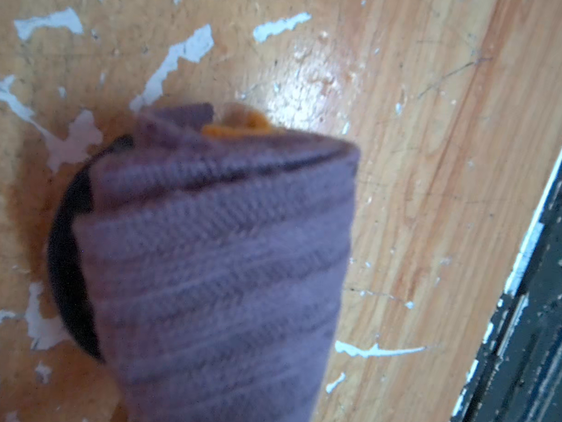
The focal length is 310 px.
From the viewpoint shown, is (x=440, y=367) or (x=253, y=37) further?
(x=440, y=367)

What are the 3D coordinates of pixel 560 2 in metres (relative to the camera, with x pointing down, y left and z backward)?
(-0.077, -0.109, -0.140)

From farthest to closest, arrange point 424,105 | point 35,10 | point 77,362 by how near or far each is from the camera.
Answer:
point 424,105 > point 77,362 > point 35,10

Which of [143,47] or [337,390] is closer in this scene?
[143,47]

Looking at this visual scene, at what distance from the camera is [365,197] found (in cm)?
12.1

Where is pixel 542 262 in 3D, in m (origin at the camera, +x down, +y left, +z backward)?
(0.026, -0.135, -0.186)

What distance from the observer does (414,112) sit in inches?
4.77

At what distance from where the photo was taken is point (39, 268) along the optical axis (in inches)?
3.03

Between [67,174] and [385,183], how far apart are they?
0.350 ft

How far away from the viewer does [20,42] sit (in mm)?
65

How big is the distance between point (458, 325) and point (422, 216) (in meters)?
0.062

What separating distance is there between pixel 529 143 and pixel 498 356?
109 mm

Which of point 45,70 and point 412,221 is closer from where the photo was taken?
point 45,70

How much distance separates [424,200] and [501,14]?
69mm

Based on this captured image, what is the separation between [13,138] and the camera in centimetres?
6.8

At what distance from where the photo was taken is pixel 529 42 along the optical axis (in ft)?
0.453

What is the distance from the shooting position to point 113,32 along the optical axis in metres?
0.074

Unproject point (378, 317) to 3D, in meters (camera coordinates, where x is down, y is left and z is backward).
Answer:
(0.042, -0.040, -0.138)

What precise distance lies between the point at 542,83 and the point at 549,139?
25 mm

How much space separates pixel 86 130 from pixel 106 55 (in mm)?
19

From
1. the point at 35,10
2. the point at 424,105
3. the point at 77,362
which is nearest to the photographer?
the point at 35,10

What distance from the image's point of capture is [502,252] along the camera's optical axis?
16.2 centimetres

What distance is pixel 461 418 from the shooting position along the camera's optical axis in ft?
0.622
